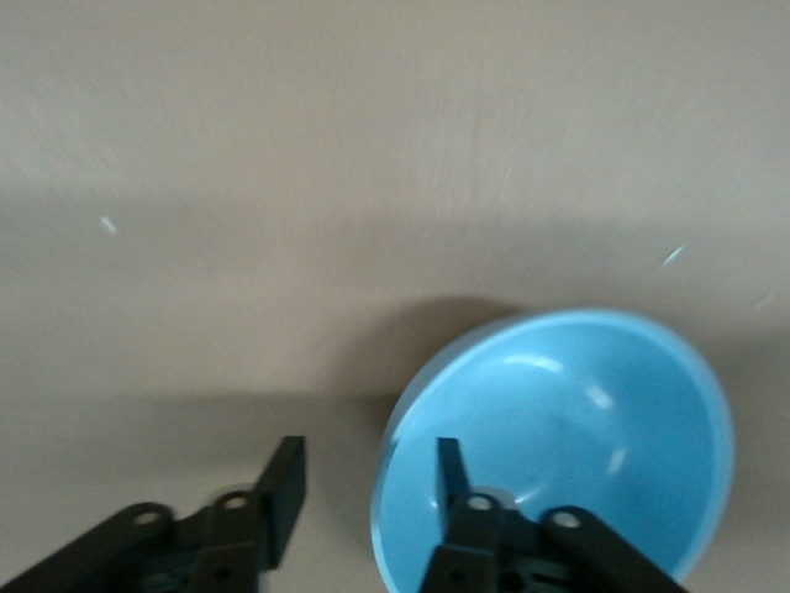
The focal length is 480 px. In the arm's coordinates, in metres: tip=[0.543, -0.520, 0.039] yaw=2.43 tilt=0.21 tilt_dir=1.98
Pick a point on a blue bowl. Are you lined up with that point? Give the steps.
Blue bowl: pixel (594, 410)
Spot straight below the gripper: (368, 482)
Offset right in the picture ≈ 0.096 m
Offset up in the picture ≈ 0.009 m
Picture right, in the arm's axes = (cos(yaw), sin(yaw)) = (cos(2.43), sin(2.43)) = (-0.757, 0.653)
Picture up, in the arm's axes = (-sin(yaw), cos(yaw)) = (-0.653, -0.757)
Move = offset right * picture right + offset up * picture up = 0.096 * (-0.757, 0.653) + 0.009 * (-0.653, -0.757) = (-0.079, 0.056) m
New position = tip + move = (0.543, -0.520) + (-0.079, 0.056) = (0.464, -0.464) m
Length of the move = sqrt((-0.079)^2 + 0.056^2) = 0.097 m
Lined up (within 0.02 m)? 0.097 >= 0.02, so no
